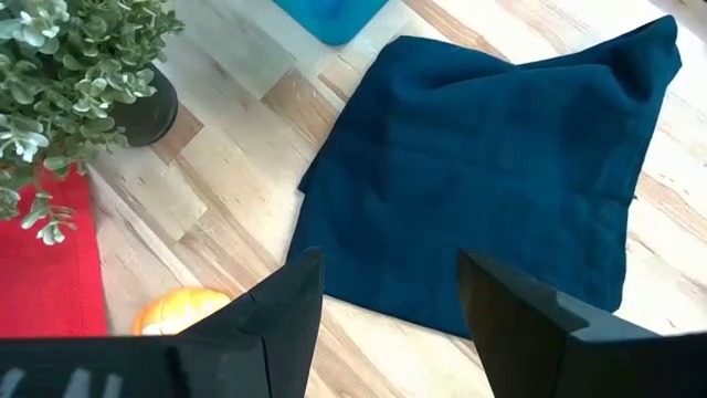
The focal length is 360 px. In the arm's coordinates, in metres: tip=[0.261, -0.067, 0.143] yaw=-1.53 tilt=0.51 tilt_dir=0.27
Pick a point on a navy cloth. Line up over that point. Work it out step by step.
Navy cloth: at (479, 158)
Going straight down, the gripper lands at: (401, 253)
Offset right in the picture ~ 0.056 m
Offset up in the picture ~ 0.066 m
Picture right, in the arm's axes = (cos(yaw), sin(yaw)) = (cos(-1.53), sin(-1.53)) = (0.041, -0.999)
Picture up, in the arm's axes = (-sin(yaw), cos(yaw)) = (0.999, 0.041)
Move = offset right * picture right + offset up * picture up = 0.056 * (0.041, -0.999) + 0.066 * (0.999, 0.041) = (0.068, -0.053) m
Target = tip + move = (0.261, -0.067) + (0.068, -0.053) = (0.329, -0.120) m
Distance to move = sqrt(0.068**2 + (-0.053)**2) = 0.086 m
Lined up before moving (within 0.02 m)? 0.086 >= 0.02, so no
